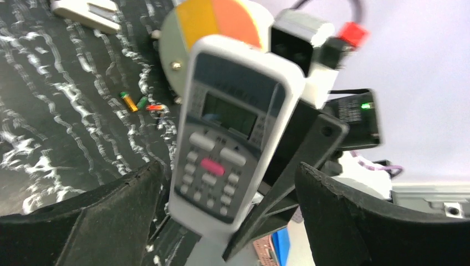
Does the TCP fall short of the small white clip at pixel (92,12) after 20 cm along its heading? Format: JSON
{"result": true}

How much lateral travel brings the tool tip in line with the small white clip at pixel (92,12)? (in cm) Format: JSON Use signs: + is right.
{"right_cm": -22.6}

